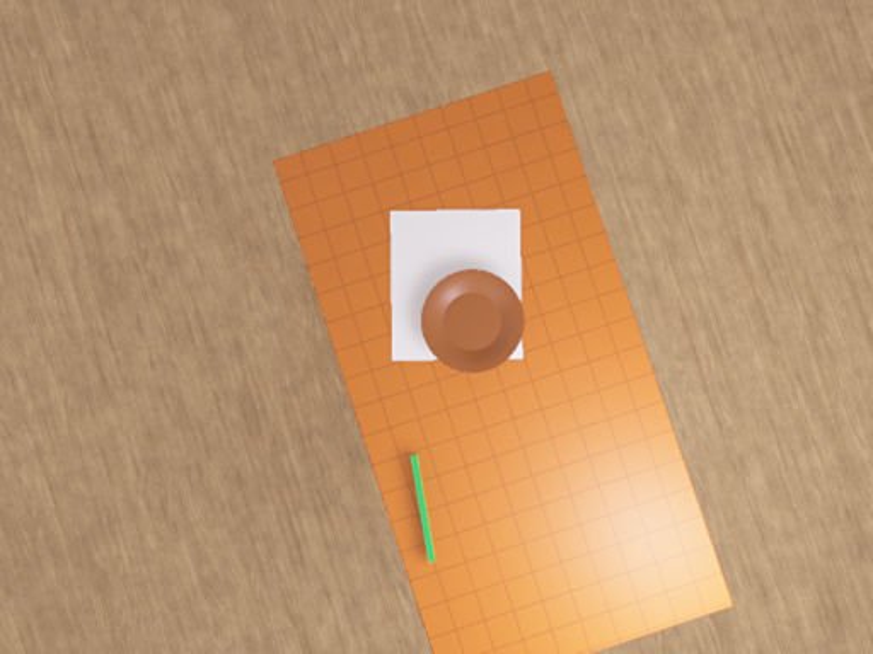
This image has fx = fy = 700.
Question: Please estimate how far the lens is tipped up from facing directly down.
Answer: 2°.

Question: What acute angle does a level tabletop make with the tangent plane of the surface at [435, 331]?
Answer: 24°.

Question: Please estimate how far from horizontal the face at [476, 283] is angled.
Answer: 24°.

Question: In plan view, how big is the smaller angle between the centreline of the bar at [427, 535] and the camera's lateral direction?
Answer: 80°.

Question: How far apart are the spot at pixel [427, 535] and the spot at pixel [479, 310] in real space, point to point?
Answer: 39 centimeters.

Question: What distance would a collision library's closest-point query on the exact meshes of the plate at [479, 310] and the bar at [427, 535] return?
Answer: 16 centimeters.

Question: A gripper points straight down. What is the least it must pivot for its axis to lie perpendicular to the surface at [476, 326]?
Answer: 0°.

